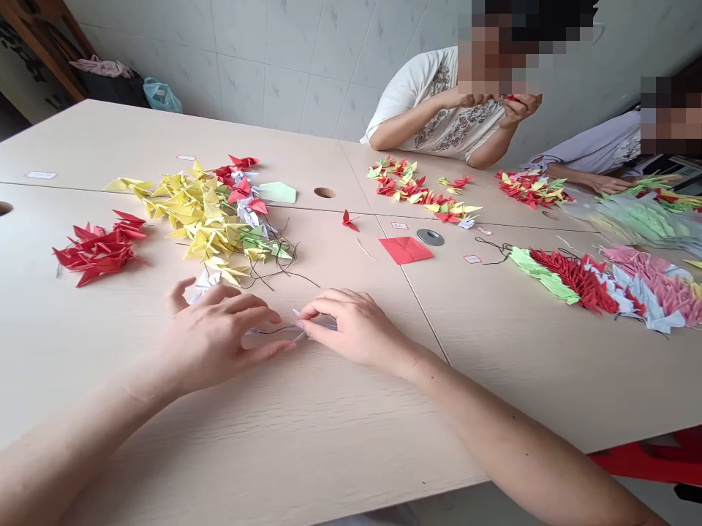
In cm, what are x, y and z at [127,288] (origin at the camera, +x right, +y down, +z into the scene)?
(-26.6, 4.1, 23.7)

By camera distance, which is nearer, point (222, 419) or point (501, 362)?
point (222, 419)

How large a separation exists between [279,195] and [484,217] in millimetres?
576

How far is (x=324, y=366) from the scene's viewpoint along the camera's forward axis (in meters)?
0.263

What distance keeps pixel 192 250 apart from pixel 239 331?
185 millimetres

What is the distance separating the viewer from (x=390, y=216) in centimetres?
55.6

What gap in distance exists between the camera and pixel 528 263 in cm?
55.3

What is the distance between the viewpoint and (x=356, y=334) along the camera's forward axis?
0.721 feet

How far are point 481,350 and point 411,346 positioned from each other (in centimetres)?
19.0

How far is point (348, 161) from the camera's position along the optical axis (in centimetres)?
70.9

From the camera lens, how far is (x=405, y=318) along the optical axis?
35.2cm

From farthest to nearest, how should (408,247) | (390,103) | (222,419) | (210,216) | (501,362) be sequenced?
(390,103)
(408,247)
(501,362)
(210,216)
(222,419)

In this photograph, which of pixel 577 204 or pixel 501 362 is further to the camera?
pixel 577 204

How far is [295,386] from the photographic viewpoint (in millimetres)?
238

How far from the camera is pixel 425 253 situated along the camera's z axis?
46.5cm

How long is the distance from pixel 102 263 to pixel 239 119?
6.004 feet

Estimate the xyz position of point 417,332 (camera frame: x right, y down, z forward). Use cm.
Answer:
(9.0, 13.0, 34.1)

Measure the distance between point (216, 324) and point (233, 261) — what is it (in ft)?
0.549

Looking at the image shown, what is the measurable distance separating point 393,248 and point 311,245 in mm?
160

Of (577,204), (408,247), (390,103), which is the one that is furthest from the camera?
(577,204)

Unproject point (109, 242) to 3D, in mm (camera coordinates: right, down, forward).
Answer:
(-320, -36, 261)

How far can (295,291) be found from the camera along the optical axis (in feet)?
1.049
